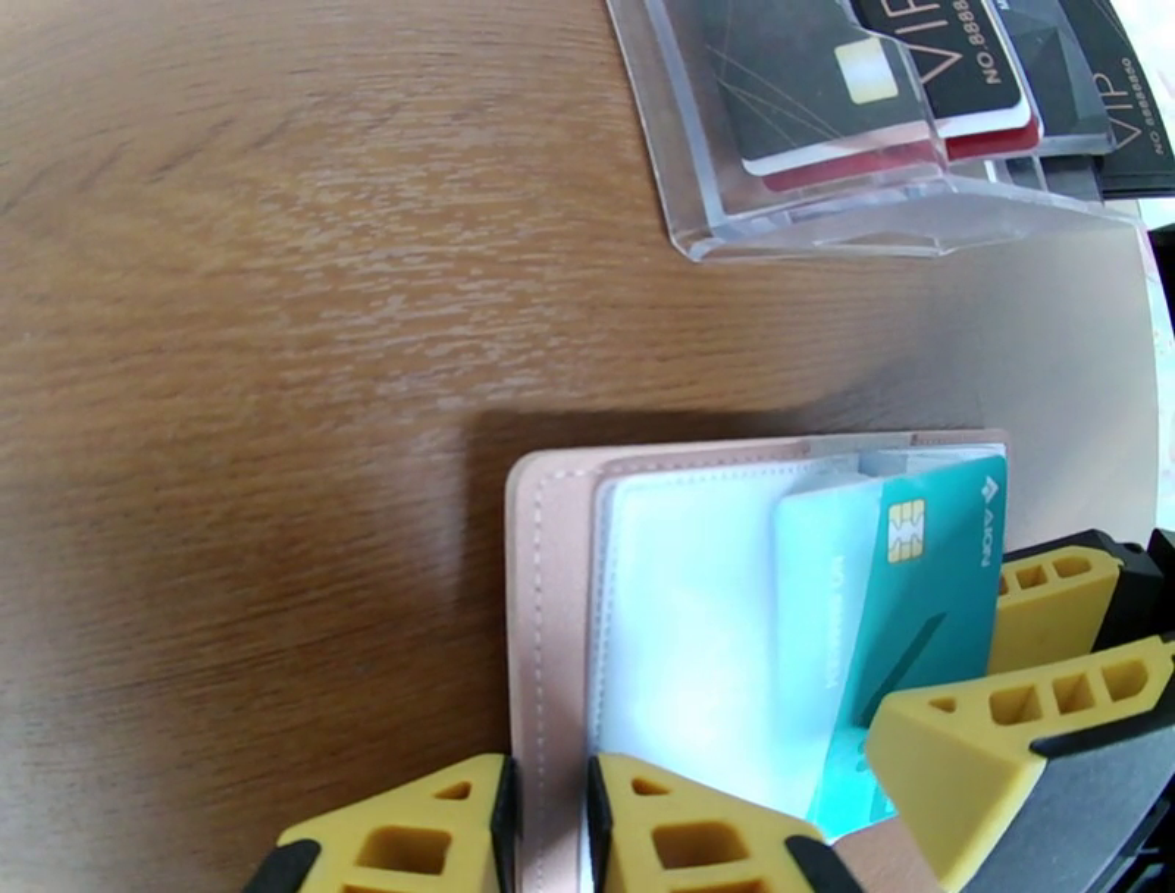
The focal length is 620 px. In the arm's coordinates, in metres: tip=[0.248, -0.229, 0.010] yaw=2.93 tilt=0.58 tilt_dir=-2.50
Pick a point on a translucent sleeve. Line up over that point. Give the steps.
Translucent sleeve: pixel (692, 632)
Going straight down, the gripper lands at: (573, 766)
Offset right in the picture ≈ 0.019 m
Offset up in the picture ≈ 0.021 m
Picture right, in the arm's axes = (cos(yaw), sin(yaw)) = (cos(2.93), sin(2.93)) = (-0.978, 0.210)
Picture up, in the arm's axes = (-sin(yaw), cos(yaw)) = (-0.210, -0.978)
Move = offset right * picture right + offset up * picture up = 0.019 * (-0.978, 0.210) + 0.021 * (-0.210, -0.978) = (-0.023, -0.017) m
New position = tip + move = (0.248, -0.229) + (-0.023, -0.017) = (0.225, -0.246) m
Distance to move = sqrt((-0.023)^2 + (-0.017)^2) = 0.029 m
Already lined up (within 0.02 m)? 0.029 >= 0.02, so no
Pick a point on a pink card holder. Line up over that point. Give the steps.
Pink card holder: pixel (550, 586)
Going straight down, the gripper lands at: (573, 766)
Offset right in the picture ≈ -0.005 m
Offset up in the picture ≈ 0.031 m
Picture right, in the arm's axes = (cos(yaw), sin(yaw)) = (cos(2.93), sin(2.93)) = (-0.978, 0.210)
Picture up, in the arm's axes = (-sin(yaw), cos(yaw)) = (-0.210, -0.978)
Move = offset right * picture right + offset up * picture up = -0.005 * (-0.978, 0.210) + 0.031 * (-0.210, -0.978) = (-0.002, -0.031) m
New position = tip + move = (0.248, -0.229) + (-0.002, -0.031) = (0.246, -0.260) m
Distance to move = sqrt((-0.002)^2 + (-0.031)^2) = 0.031 m
Already lined up (within 0.02 m)? 0.031 >= 0.02, so no
